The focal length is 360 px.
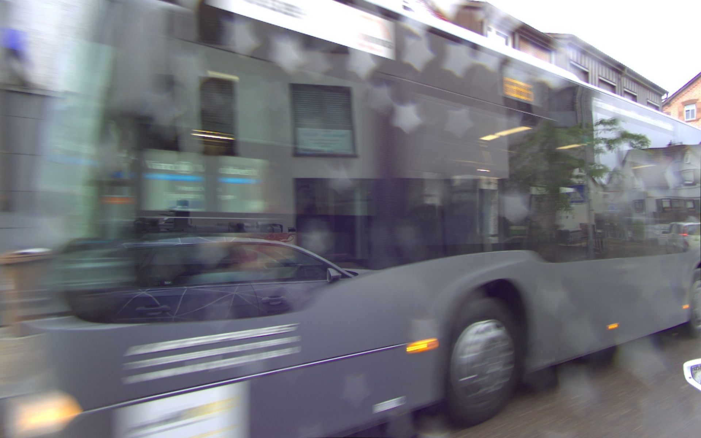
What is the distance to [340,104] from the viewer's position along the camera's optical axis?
2.10 m

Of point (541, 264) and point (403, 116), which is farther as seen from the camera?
point (541, 264)

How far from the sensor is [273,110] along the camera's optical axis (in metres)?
1.83

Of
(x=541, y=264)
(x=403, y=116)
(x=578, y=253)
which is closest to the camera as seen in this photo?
(x=403, y=116)

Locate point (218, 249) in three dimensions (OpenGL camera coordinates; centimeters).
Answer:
(-89, -18, -237)

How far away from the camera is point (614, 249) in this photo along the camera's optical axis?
147 inches

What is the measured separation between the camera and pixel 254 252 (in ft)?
7.13

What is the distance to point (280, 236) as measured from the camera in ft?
6.68

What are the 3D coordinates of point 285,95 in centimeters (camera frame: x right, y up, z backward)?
(-37, 66, -195)

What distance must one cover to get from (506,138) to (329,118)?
414 centimetres

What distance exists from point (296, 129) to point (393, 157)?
0.62 metres

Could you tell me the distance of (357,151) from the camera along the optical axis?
2.25 m

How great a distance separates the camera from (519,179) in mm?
6181

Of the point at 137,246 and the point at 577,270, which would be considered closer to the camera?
the point at 137,246

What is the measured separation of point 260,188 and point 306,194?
1.08 ft

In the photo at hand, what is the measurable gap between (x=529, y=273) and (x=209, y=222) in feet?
8.31

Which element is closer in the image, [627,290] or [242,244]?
[242,244]

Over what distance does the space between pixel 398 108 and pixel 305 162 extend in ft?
2.14

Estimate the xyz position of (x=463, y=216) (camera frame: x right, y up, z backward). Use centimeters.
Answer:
(89, 4, -287)

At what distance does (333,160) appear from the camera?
239 cm

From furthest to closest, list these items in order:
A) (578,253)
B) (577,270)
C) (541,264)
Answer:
1. (578,253)
2. (577,270)
3. (541,264)

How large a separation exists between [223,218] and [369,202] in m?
0.87

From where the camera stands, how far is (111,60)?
4.76 ft
